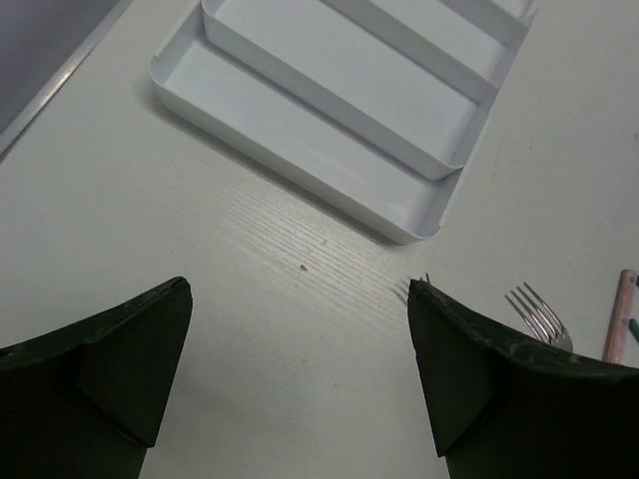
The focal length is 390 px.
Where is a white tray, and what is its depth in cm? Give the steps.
Location: (203, 85)
Edges: (164, 43), (443, 218)
Apparent size = sqrt((443 - 164)^2 + (218 - 43)^2) = 329 px
True size ≈ 26.8 cm
Depth = focal length * true size / apparent size = 390 * 26.8 / 329 = 31.8 cm
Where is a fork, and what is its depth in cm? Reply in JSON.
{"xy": [549, 329], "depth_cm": 38.5}
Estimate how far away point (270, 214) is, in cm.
34.5
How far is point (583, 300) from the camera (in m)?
0.40
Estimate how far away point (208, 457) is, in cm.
31.0
